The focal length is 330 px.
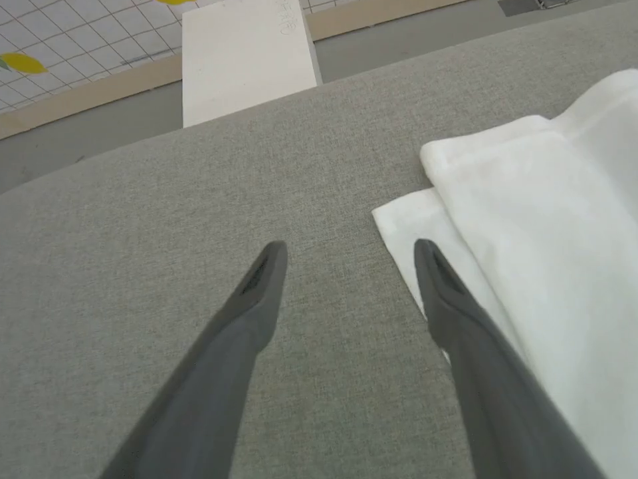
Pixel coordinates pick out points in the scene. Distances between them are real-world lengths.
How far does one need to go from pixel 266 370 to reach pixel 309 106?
6.45 inches

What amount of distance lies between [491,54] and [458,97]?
0.049 m

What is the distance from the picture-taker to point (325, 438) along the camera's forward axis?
0.144 meters

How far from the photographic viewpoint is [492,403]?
0.059 metres

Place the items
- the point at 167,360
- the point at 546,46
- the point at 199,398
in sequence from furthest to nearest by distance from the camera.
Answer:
the point at 546,46 > the point at 167,360 > the point at 199,398

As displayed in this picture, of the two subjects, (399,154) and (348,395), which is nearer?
(348,395)

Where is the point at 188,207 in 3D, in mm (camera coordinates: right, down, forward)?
(-80, -20, 204)

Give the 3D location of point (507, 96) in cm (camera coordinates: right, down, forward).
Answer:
(11.1, -8.4, 18.1)

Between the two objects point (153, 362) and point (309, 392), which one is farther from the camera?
point (153, 362)

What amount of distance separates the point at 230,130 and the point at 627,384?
0.254 metres

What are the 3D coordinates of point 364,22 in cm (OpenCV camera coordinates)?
(9.8, -46.9, 67.9)

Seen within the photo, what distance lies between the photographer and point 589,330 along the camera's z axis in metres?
0.130

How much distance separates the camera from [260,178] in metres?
0.199

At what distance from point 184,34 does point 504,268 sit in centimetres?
68.6

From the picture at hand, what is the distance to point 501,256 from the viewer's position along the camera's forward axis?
0.486 ft

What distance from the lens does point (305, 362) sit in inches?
6.14

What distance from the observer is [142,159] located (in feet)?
0.771

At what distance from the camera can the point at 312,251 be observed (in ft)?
0.568

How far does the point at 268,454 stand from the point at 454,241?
130mm

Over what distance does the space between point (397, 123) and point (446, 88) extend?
0.041 m

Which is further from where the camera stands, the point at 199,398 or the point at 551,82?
the point at 551,82

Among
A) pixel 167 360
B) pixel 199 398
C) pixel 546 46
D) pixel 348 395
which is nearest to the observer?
pixel 199 398

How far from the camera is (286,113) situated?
0.720 ft
